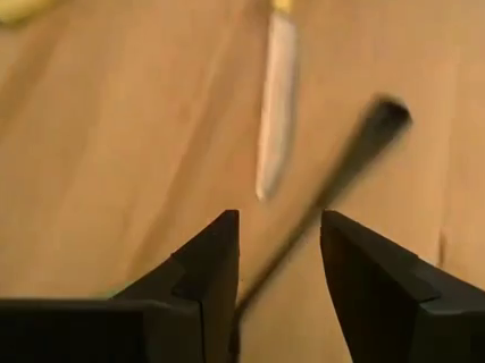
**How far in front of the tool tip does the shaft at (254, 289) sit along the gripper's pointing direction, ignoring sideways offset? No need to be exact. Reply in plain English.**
The fingertips would come level with the shaft at (254, 289) after a forward move of 0.04 m.

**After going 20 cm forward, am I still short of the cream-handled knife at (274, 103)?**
Nope.

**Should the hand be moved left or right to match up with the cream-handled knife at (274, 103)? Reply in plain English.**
In this image, the cream-handled knife at (274, 103) sits on the gripper's right.

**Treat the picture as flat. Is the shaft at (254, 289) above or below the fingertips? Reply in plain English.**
The shaft at (254, 289) appears below the fingertips in the picture.

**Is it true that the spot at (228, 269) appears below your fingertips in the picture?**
Yep.

